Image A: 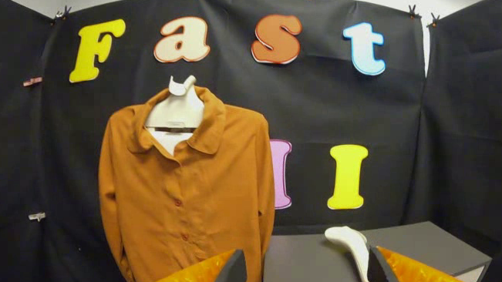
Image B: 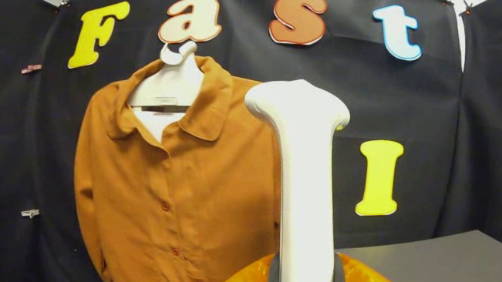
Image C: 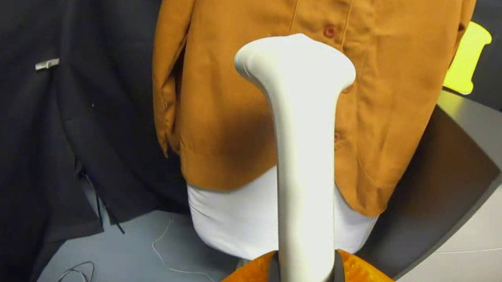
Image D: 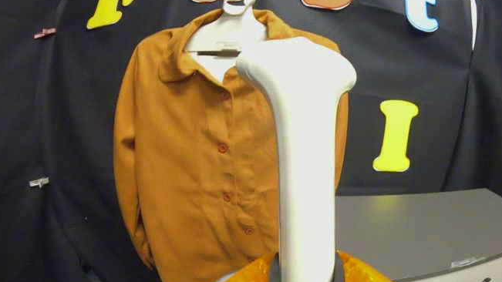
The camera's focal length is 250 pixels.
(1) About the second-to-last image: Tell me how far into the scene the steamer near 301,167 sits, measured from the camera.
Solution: 0.120 m
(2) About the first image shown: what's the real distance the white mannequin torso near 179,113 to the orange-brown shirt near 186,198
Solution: 0.221 m
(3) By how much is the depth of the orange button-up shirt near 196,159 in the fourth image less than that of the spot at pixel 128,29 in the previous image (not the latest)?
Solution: 0.218 m
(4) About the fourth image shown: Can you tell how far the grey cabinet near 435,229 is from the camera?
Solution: 0.357 m
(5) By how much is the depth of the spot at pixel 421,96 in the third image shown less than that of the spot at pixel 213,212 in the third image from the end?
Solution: 0.114 m
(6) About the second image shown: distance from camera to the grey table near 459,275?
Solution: 0.281 m
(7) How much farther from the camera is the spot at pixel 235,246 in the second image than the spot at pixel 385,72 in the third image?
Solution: 0.095 m
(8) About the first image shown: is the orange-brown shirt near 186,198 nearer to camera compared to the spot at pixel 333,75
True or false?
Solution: True
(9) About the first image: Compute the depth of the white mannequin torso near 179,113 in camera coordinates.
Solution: 0.578 m
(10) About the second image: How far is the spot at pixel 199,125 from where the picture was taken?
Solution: 0.401 m
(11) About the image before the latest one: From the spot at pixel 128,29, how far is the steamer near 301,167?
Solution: 0.812 m
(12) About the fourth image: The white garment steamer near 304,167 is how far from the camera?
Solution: 0.119 m
